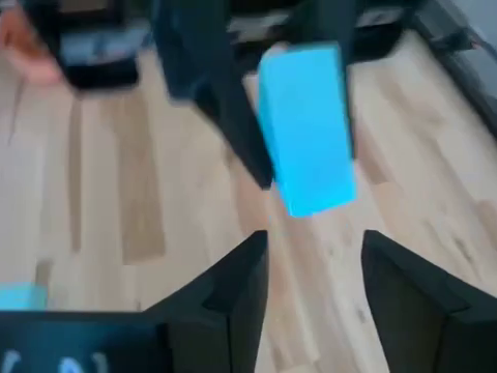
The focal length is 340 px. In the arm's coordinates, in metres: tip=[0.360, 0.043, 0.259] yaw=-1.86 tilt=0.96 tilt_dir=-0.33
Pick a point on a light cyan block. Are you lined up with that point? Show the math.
Light cyan block: pixel (303, 119)
Where the gripper would land, going straight down: (280, 359)
Gap right in the picture ≈ -0.005 m (as if seen from straight overhead; perspective puts the point's pixel right of the landing spot)
Gap up in the picture ≈ 0.039 m
Picture right, in the arm's axes = (cos(yaw), sin(yaw)) = (cos(-1.86), sin(-1.86)) = (-0.285, -0.958)
Picture up, in the arm's axes = (-sin(yaw), cos(yaw)) = (0.958, -0.285)
Move = gap right × picture right + gap up × picture up = -0.005 × (-0.285, -0.958) + 0.039 × (0.958, -0.285) = (0.039, -0.006) m
Target = tip + move = (0.360, 0.043) + (0.039, -0.006) = (0.399, 0.037) m
Distance to move = √(0.039² + (-0.006)²) = 0.039 m
Lined up (within 0.02 m)? 0.039 ≥ 0.02, so no
